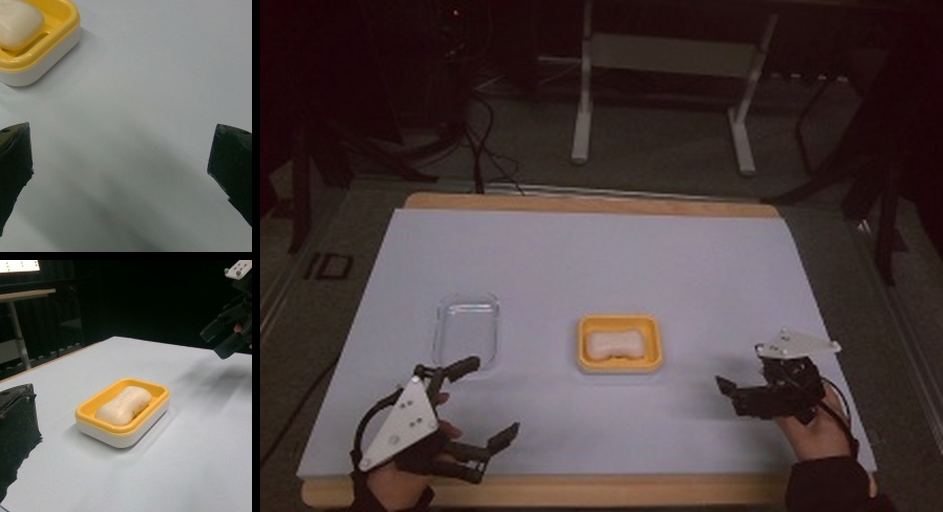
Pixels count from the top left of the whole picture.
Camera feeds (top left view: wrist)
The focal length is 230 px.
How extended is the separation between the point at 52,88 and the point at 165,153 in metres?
0.113

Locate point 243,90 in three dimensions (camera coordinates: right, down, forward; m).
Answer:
(0.111, -0.034, 0.235)

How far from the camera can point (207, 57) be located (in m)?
0.249

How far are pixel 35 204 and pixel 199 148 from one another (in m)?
0.135

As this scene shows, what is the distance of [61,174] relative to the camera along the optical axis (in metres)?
0.164

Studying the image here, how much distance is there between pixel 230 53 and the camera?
0.846 ft

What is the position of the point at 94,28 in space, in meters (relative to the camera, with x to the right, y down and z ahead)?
(-0.035, -0.105, 0.243)

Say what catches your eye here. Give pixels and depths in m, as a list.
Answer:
- dish (18, 63): 0.163 m

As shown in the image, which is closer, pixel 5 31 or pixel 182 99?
pixel 5 31

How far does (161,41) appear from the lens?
0.250 m

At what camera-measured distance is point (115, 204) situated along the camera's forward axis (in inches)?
6.37

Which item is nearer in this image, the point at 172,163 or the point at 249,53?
the point at 172,163

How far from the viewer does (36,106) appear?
187mm

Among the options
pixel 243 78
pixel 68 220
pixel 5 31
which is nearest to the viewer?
pixel 68 220

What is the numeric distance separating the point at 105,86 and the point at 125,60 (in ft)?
0.129

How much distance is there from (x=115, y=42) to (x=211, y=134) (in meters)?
0.130

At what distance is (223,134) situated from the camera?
0.293 feet

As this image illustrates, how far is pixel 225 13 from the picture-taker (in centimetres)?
29.1
